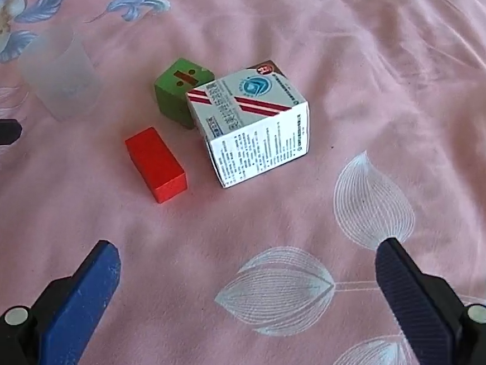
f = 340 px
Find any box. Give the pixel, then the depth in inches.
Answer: [256, 133], 6.8 inches
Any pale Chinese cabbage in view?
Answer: no
